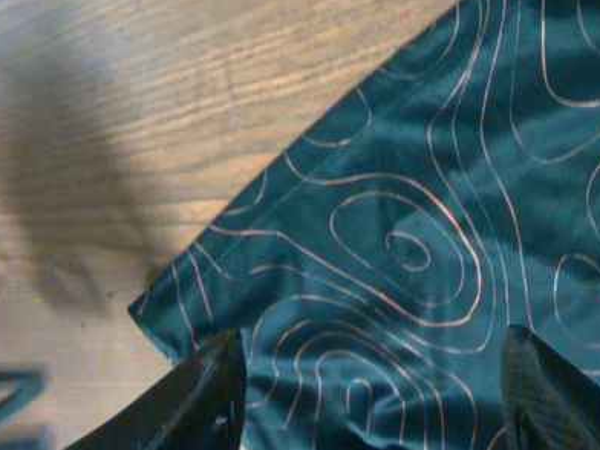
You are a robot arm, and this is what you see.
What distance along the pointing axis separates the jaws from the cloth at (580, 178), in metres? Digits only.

0.13

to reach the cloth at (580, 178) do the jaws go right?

Yes

